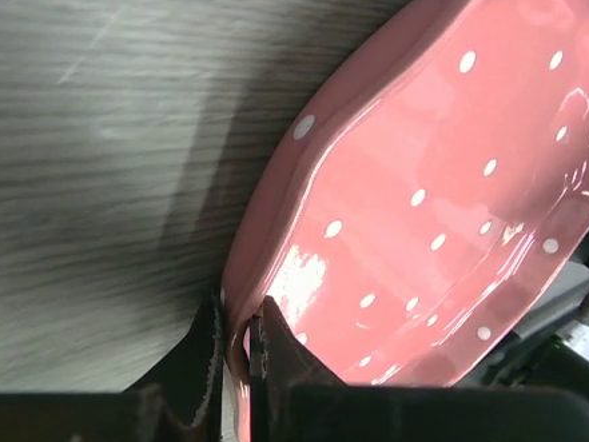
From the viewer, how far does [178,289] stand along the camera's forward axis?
13.7cm

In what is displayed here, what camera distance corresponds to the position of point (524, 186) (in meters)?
0.233

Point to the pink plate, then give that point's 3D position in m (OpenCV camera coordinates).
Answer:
[466, 179], at (0.062, -0.015, 0.197)

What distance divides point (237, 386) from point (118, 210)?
0.052m

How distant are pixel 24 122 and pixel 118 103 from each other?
0.017m

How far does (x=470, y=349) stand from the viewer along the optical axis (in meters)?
0.258

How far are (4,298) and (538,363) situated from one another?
49.8cm

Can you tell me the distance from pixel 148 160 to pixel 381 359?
16.1cm

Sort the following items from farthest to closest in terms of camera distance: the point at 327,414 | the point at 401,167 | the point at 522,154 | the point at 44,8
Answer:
the point at 522,154 → the point at 401,167 → the point at 44,8 → the point at 327,414

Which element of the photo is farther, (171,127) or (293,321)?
(293,321)

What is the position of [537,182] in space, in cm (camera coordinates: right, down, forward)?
(10.6, -1.7, 23.8)

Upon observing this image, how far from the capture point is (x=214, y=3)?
100 millimetres

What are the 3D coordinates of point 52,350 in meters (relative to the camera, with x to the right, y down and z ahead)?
(-0.057, 0.031, 0.118)

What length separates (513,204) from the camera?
23.8 cm

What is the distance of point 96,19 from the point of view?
0.086 meters

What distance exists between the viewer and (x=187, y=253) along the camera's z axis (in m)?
0.132

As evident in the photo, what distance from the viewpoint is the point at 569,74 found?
19.8 cm

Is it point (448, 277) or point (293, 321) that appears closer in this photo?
point (293, 321)
